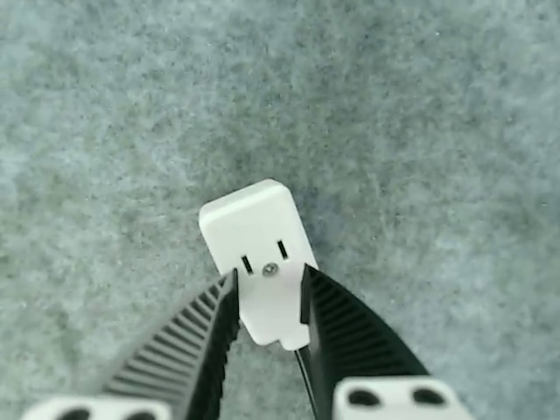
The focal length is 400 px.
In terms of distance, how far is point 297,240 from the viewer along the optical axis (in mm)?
118

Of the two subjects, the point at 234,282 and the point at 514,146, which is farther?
the point at 514,146

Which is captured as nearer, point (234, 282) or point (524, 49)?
point (234, 282)

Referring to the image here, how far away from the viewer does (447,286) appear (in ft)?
0.484

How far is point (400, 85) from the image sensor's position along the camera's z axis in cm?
13.4

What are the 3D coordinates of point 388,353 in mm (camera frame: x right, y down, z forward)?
(25, 31, 84)

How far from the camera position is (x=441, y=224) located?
143 millimetres

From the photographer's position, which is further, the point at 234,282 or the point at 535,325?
the point at 535,325

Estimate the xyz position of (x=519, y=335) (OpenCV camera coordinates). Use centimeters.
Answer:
(9.5, 5.0, 15.3)

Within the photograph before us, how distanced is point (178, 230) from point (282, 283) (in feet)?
0.136

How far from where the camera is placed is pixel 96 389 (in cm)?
7.3

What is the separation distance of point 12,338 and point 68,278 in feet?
0.097

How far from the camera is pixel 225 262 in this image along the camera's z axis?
4.69 inches

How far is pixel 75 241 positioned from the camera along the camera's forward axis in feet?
0.439

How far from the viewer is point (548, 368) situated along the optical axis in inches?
6.16

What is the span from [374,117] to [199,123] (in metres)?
0.059

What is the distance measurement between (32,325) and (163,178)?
0.068m

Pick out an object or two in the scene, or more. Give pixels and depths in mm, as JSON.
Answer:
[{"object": "grey mat", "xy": [437, 132], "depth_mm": 138}]
